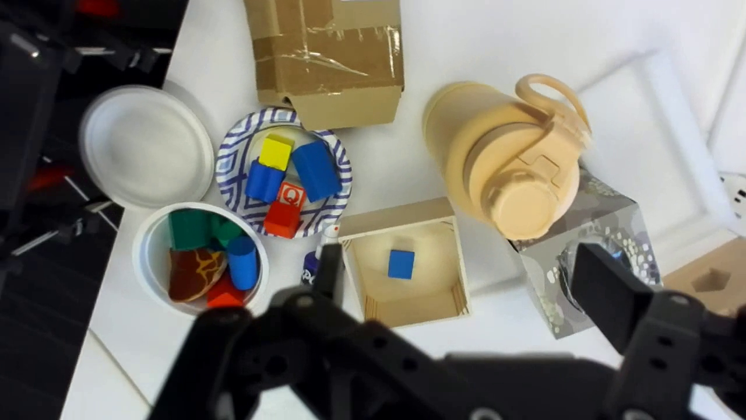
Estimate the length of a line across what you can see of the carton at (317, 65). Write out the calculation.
True size ≈ 14.3 cm
Endpoints: (256, 65), (403, 65)
Size in the image = 403 - 256 = 147 px
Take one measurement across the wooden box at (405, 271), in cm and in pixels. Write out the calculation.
True size ≈ 14.0 cm
Endpoints: (393, 208), (416, 323)
Size in the image = sqrt((416 - 393)^2 + (323 - 208)^2) = 117 px
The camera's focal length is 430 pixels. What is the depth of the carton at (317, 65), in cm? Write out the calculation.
Distance = focal length * true size / size in the image = 430 * 14.3 / 147 = 41.8 cm
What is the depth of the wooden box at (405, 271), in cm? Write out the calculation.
Distance = focal length * true size / size in the image = 430 * 14.0 / 117 = 51.5 cm
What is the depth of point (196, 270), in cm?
48.6
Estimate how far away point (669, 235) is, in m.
0.51
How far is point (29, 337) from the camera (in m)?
1.58
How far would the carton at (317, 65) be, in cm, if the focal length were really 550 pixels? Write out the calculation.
Distance = focal length * true size / size in the image = 550 * 14.3 / 147 = 53.5 cm
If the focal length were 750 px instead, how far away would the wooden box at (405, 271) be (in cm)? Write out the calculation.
Distance = focal length * true size / size in the image = 750 * 14.0 / 117 = 89.7 cm
